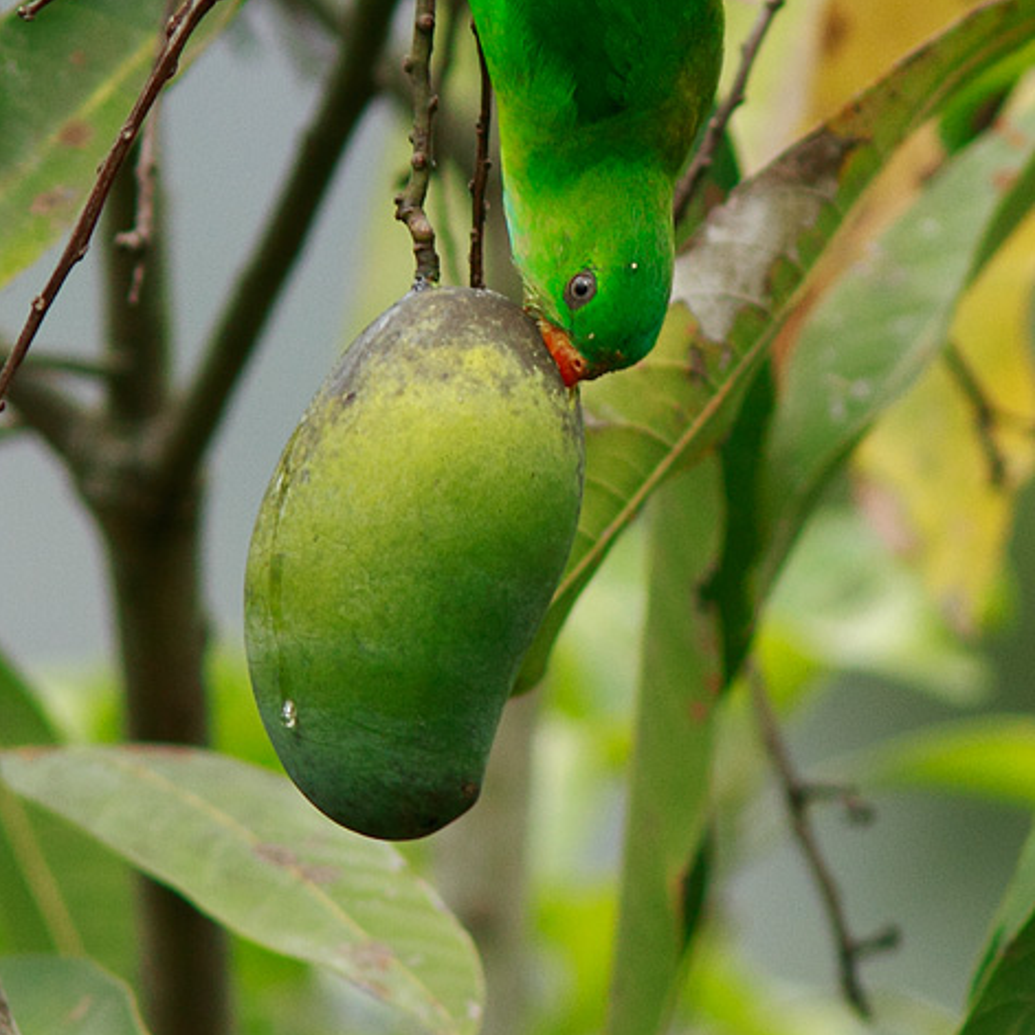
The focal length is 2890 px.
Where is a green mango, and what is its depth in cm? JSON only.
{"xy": [412, 557], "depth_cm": 40.4}
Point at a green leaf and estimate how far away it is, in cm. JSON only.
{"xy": [666, 768], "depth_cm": 57.5}
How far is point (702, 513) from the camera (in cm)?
58.9
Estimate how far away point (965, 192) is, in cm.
66.5
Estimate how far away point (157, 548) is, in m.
0.698
